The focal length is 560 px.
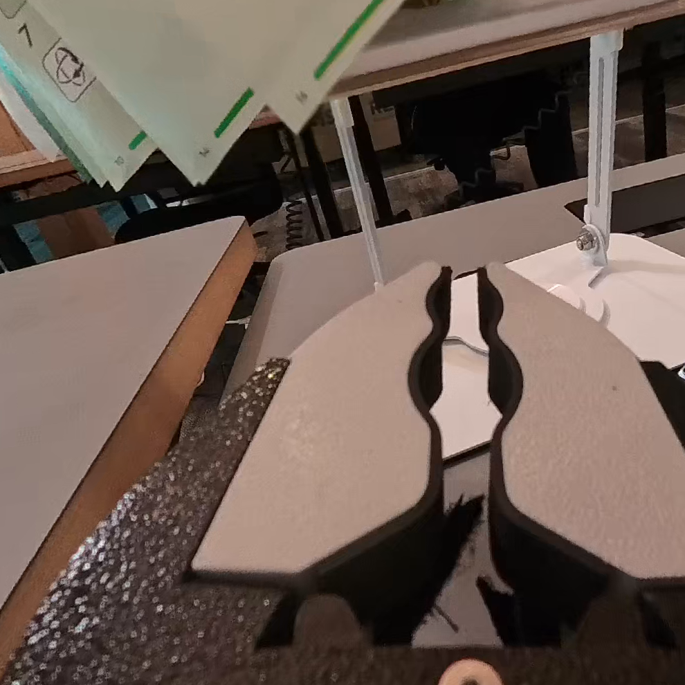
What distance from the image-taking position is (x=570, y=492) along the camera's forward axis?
69 millimetres

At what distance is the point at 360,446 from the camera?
0.082m

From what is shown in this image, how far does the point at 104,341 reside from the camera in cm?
34.6

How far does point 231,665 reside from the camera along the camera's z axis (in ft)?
0.200

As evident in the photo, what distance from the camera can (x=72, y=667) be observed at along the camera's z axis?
6.4 cm

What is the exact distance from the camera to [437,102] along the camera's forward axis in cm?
167.4

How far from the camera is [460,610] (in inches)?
7.01
